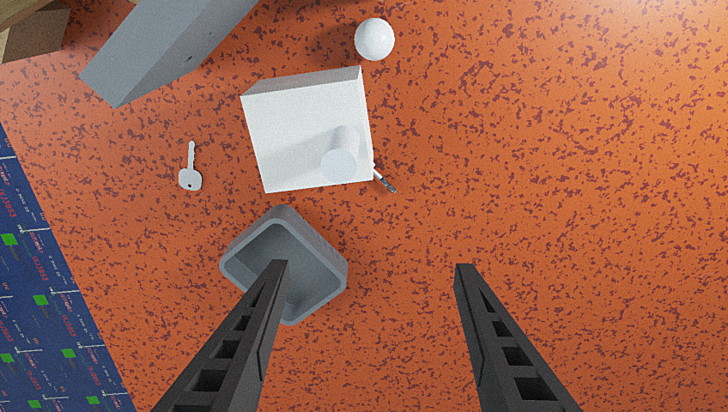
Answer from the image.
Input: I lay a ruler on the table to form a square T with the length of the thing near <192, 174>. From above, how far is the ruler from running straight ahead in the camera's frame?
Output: Roughly 78°.
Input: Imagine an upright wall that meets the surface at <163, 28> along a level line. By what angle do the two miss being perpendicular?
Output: Roughly 0°.
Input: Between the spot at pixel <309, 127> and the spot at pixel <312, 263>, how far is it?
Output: Roughly 0.207 m.
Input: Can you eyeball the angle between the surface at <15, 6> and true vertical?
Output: Roughly 24°.
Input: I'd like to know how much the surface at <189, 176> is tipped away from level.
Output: Roughly 0°.
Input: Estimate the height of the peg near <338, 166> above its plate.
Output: Roughly 0.065 m.
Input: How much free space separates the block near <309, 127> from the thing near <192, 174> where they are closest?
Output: Roughly 0.086 m.
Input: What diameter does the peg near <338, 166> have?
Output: Roughly 0.029 m.
